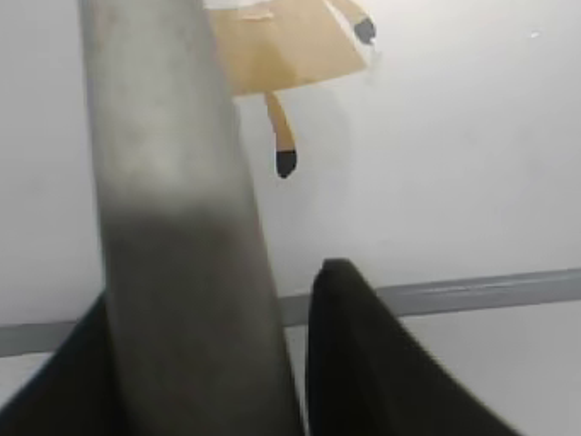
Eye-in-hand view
At what distance from the camera does the handle at pixel (166, 120) appear?
=> The handle at pixel (166, 120) is at a depth of 0.087 metres.
Compute the depth of the surface at (149, 79) in camera coordinates.
=> Measured from the camera, the surface at (149, 79) is 0.088 metres away.
I want to know how far the surface at (370, 339) is from the camera.
=> The distance between the lens and the surface at (370, 339) is 0.096 metres.
Would the surface at (338, 5) be farther from the viewpoint than the surface at (222, 329)? Reply YES or NO.
=> YES
The surface at (38, 191) and the surface at (196, 240): which of them is farther from the lens?
=> Of the surface at (38, 191) and the surface at (196, 240), the more distant from the viewpoint is the surface at (38, 191).
I want to know how far the surface at (493, 402) is from the camera.
=> The range from the camera to the surface at (493, 402) is 0.231 metres.
How far does the handle at pixel (166, 120) sit from the surface at (222, 329)?
=> The Euclidean distance from the surface at (222, 329) to the handle at pixel (166, 120) measures 0.023 metres.
